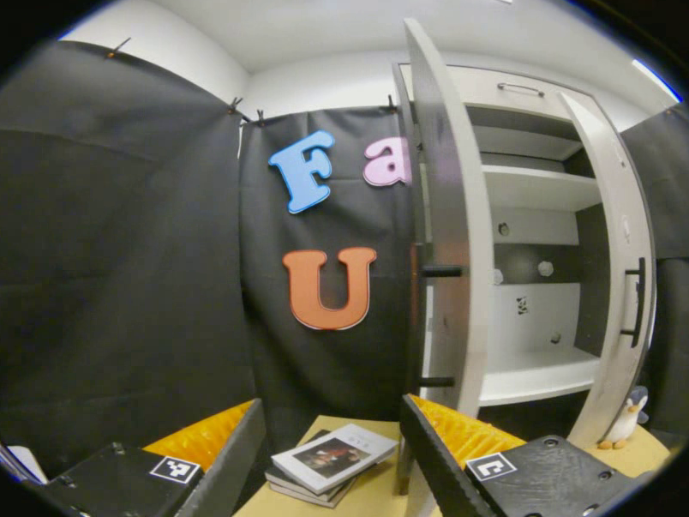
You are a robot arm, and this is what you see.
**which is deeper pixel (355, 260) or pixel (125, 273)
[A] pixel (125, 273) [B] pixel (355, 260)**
B

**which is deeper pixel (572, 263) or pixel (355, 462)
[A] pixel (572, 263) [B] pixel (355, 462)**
A

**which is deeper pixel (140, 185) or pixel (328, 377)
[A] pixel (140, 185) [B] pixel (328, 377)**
B

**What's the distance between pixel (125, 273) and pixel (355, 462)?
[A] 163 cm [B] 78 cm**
B

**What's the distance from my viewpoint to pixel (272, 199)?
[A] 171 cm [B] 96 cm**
B

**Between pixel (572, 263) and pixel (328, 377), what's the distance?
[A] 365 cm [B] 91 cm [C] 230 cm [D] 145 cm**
B

